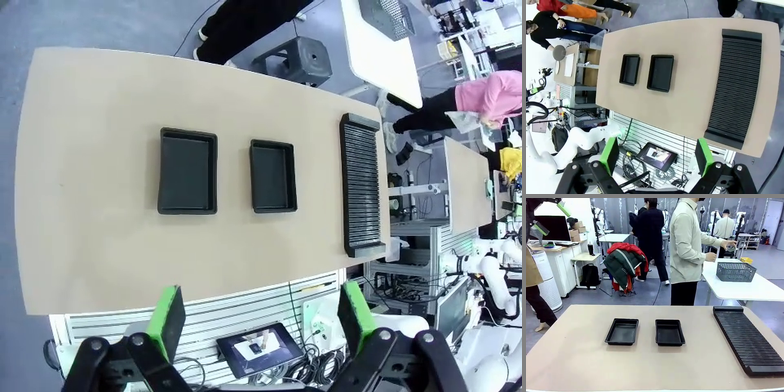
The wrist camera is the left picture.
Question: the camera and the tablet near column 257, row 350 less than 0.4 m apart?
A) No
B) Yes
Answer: A)

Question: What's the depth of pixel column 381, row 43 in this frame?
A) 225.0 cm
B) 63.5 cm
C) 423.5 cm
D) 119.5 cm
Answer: D)

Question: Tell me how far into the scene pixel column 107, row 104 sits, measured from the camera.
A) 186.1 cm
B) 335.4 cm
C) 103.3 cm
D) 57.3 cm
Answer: D)

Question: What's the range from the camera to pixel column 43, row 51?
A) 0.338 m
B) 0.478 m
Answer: B)

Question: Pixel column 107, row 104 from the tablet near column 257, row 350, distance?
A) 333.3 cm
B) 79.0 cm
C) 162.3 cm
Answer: B)

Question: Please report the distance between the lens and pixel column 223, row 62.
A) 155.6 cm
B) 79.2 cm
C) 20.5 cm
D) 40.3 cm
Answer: A)

